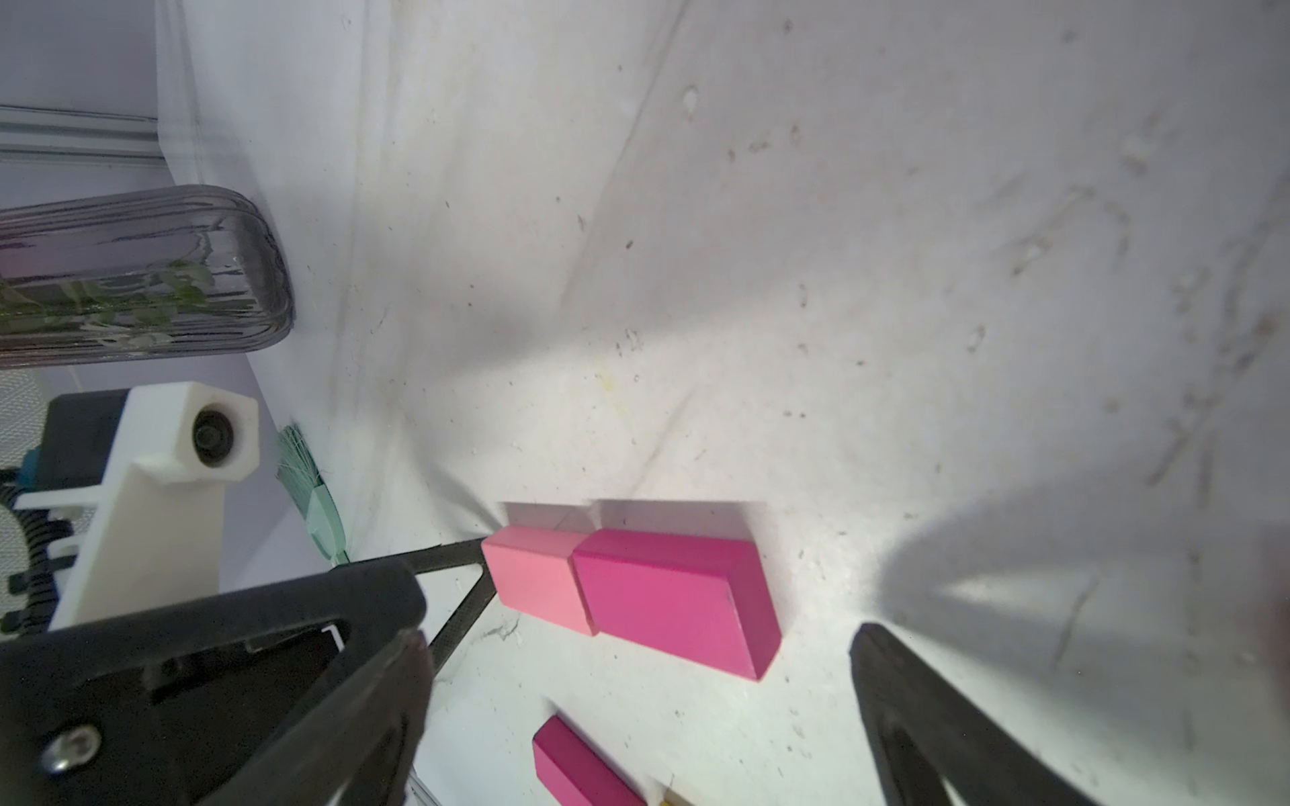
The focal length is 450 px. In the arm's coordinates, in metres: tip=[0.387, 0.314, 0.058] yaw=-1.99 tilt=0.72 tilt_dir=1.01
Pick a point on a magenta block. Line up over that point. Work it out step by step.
Magenta block: pixel (674, 592)
Where the gripper would land: (703, 585)
Error right in the picture ~ -0.008 m
Error up in the picture ~ -0.008 m
Picture right, in the arm's axes = (cos(yaw), sin(yaw)) = (cos(-1.99), sin(-1.99)) = (-0.407, -0.913)
Picture up, in the arm's axes = (-sin(yaw), cos(yaw)) = (0.913, -0.407)
Move = error right * picture right + error up * picture up = -0.008 * (-0.407, -0.913) + (-0.008) * (0.913, -0.407) = (-0.004, 0.011) m
Target = tip + move = (0.387, 0.314) + (-0.004, 0.011) = (0.383, 0.325) m
Length of the move = sqrt((-0.004)**2 + 0.011**2) = 0.012 m
Lined up before the move (within 0.02 m)? 0.012 < 0.02, so yes
